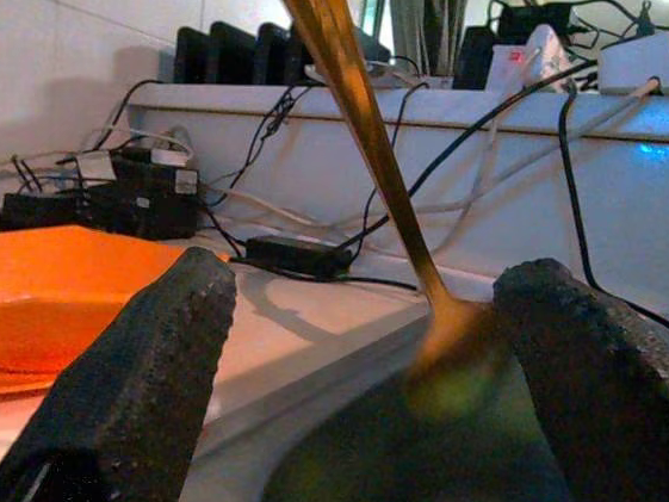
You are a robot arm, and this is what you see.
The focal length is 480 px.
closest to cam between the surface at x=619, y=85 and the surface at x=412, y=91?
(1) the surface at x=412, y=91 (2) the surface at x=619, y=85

2

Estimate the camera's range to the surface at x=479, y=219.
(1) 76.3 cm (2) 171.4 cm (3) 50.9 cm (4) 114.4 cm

3

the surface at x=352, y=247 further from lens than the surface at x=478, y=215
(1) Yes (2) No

1

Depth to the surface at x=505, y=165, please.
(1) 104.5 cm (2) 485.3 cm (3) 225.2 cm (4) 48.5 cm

4

